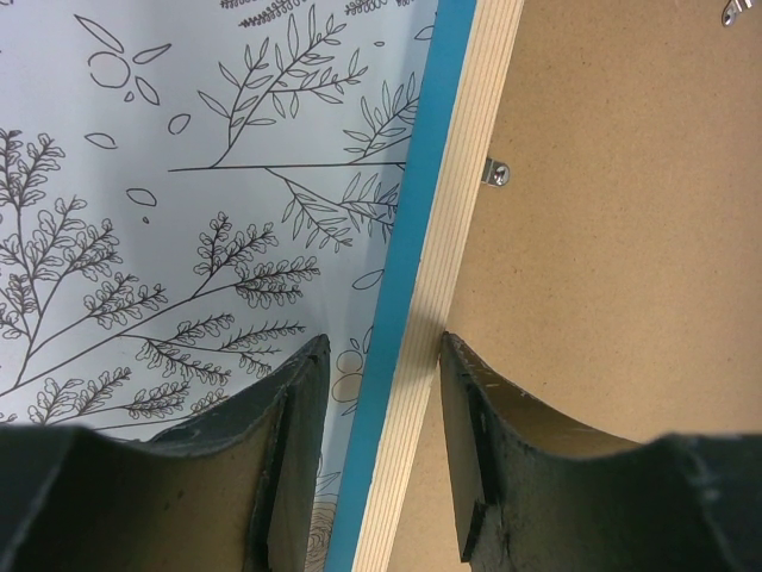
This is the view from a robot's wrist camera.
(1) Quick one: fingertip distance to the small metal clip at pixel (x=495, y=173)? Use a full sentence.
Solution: The Euclidean distance from the gripper fingertips to the small metal clip at pixel (x=495, y=173) is 6.7 cm.
